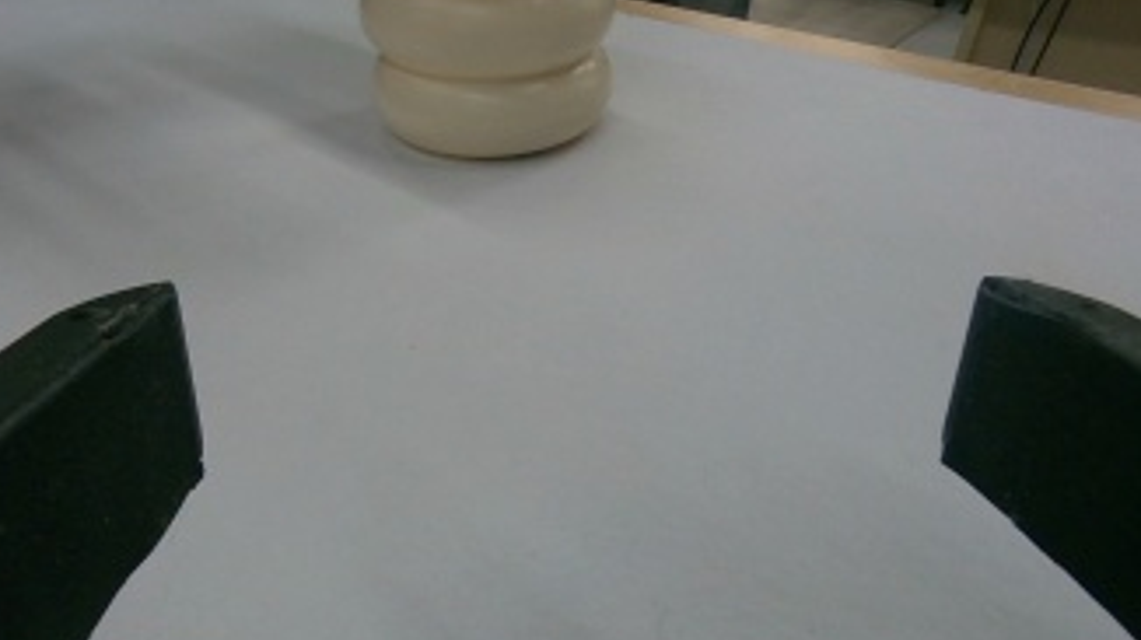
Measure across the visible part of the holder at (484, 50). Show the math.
Actual size ≈ 9.6 cm
Edge pixels: (365, 31), (607, 31)
Size in pixels = 607 − 365 = 242 px
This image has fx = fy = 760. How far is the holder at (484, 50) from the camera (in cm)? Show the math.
Distance from the camera = focal length × actual size ÷ size in pixels = 760 × 9.6 ÷ 242 = 30.1 cm
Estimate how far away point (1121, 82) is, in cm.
121.5
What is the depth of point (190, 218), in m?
0.281
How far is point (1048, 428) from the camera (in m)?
0.079
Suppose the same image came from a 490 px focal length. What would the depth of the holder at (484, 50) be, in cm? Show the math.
Distance from the camera = focal length × actual size ÷ size in pixels = 490 × 9.6 ÷ 242 = 19.4 cm
